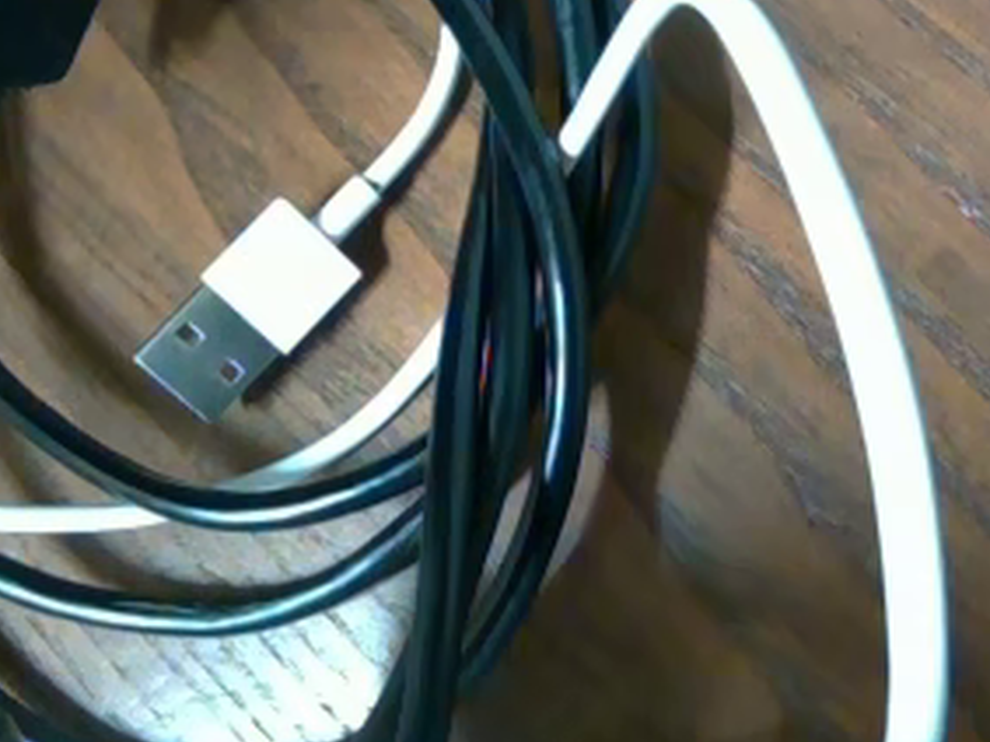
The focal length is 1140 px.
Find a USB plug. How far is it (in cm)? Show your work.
Location: (285, 274)
Opposite edges: (167, 391), (323, 236)
Apparent size = √((323 - 167)² + (391 - 236)²) = 220 px
Actual size ≈ 2.7 cm
Distance from the camera = focal length · actual size / apparent size = 1140 · 2.7 / 220 = 14.0 cm
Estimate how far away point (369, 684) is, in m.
0.132
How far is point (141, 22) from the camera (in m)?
0.153
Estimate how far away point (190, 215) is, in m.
0.147
